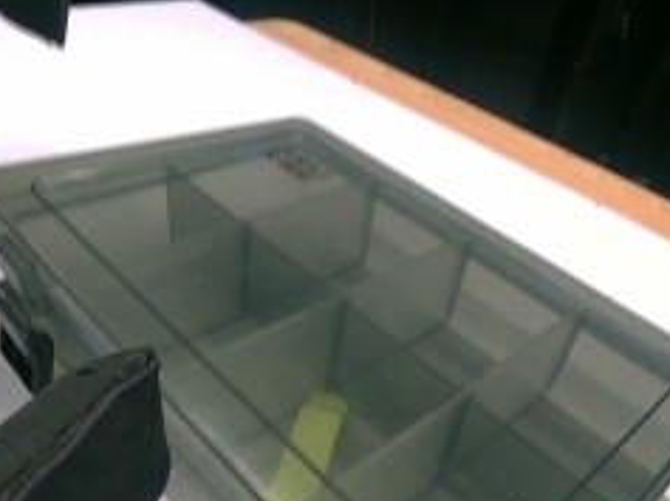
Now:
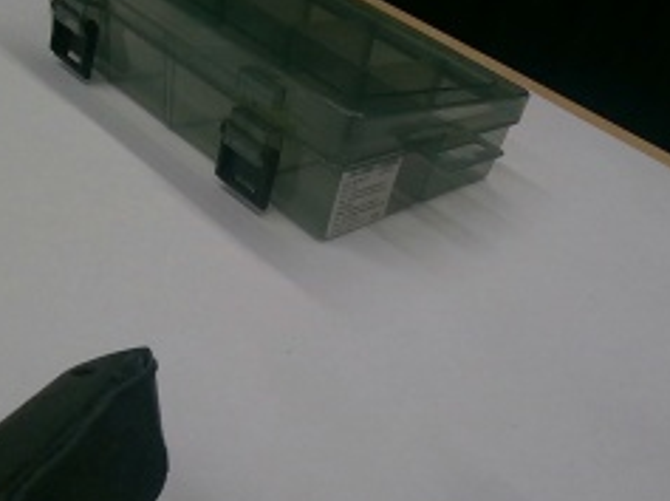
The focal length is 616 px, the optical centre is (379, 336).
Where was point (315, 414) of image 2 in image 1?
out of view
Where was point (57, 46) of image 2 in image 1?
[6, 350]
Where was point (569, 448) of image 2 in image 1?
out of view
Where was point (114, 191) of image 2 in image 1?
out of view
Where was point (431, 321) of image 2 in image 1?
out of view
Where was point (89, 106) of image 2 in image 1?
hidden
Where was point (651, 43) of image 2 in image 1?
out of view
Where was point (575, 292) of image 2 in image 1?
out of view
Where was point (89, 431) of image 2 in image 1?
on the gripper
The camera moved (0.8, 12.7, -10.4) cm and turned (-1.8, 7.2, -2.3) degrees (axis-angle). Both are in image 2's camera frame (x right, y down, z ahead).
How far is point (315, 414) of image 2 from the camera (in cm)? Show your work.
In image 1: out of view, so can't triangulate
Depth by eye ≈ 17.3 cm
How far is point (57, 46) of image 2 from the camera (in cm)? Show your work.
In image 1: (6, 350)
Lens distortion: small
With the camera's turn undone = (6, 350) rotated by (1.8, -7.2, 2.3) degrees = (-109, 313)
Disparity in y = 313 - 46 = 267 px
Pixels from centre = 313 - 336 = -23 px
Depth = (focal length · move down - pixels from centre · move ahead) / disparity = (616 · 12.7 - (-23) · (-10.4)) / 267 = (7823.2 - 239.2) / 267 = 7584 / 267 = 28.4 cm
